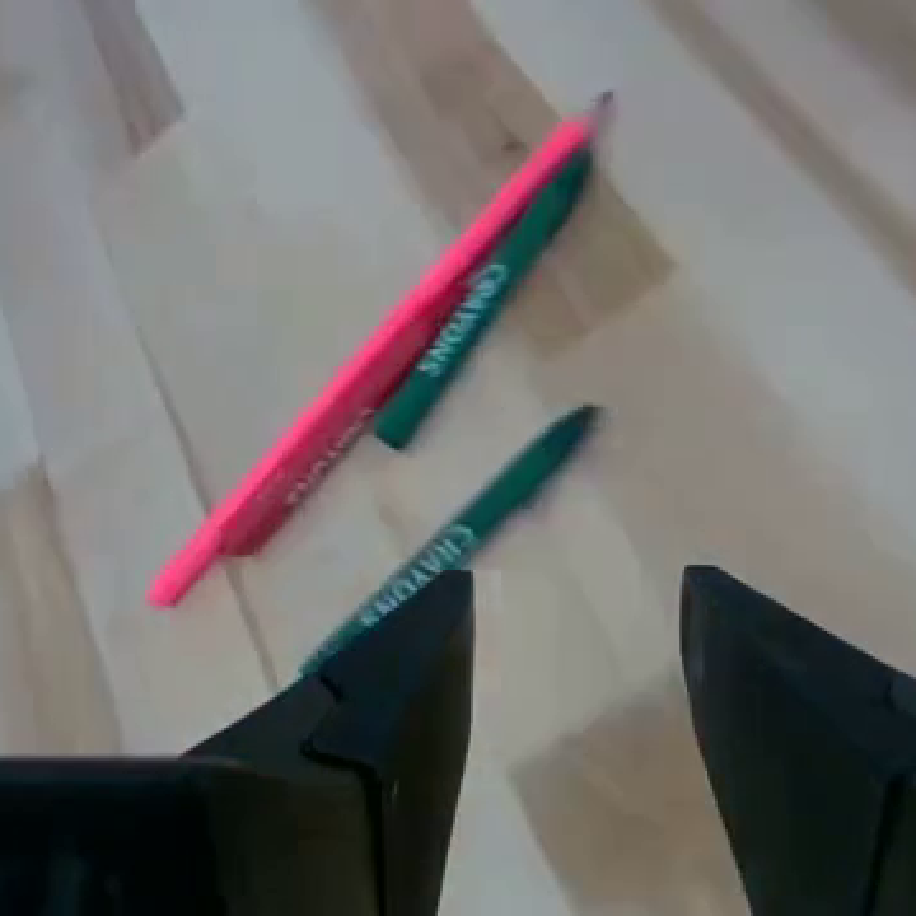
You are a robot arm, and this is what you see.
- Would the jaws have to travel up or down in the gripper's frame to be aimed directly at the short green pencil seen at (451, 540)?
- down
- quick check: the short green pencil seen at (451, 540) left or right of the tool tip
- left
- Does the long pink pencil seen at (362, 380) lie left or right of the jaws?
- left
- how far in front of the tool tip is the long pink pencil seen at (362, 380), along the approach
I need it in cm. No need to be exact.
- 10 cm
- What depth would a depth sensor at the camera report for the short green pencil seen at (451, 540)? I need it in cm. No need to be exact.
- 18 cm
